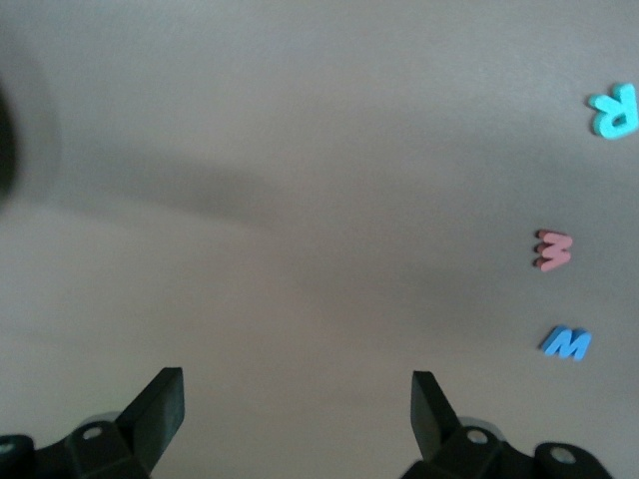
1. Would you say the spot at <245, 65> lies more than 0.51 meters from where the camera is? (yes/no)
no
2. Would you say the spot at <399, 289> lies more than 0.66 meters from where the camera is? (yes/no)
no
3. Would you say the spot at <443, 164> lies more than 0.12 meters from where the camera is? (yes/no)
yes
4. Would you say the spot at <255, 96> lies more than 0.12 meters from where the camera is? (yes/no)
yes
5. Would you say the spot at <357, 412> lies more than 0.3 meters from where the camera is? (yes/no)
yes
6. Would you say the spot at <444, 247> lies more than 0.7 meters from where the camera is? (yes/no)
no
